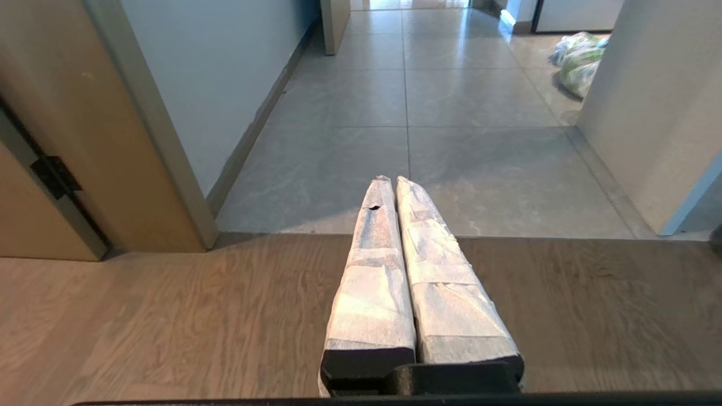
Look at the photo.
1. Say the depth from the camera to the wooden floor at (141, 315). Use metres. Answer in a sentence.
It's roughly 0.87 m from the lens.
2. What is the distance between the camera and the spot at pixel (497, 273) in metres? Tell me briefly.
Estimated at 0.93 m.
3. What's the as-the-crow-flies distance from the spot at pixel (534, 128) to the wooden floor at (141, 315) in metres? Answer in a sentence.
It comes to 1.46 m.
